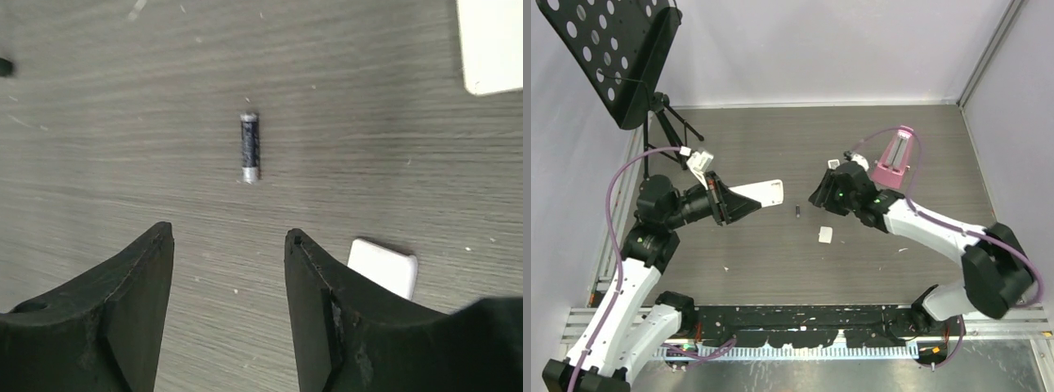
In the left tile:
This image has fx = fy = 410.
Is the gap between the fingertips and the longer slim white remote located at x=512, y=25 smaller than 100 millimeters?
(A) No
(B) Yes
A

